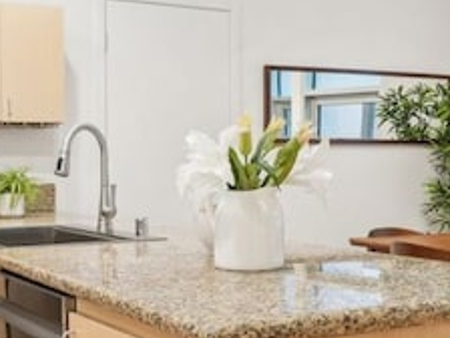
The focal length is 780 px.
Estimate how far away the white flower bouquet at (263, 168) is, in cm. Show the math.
Edges: (176, 172), (328, 146)
Actual span ~ 34.3 cm
Span in the image = sqrt((328 - 176)**2 + (172 - 146)**2) = 154 px
Distance = focal length * actual span / span in the image = 780 * 34.3 / 154 = 173.7 cm
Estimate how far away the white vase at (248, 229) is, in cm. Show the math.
Edges: (248, 190), (248, 272)
Actual span ~ 18.4 cm
Span in the image = 272 - 190 = 82 px
Distance = focal length * actual span / span in the image = 780 * 18.4 / 82 = 175.0 cm
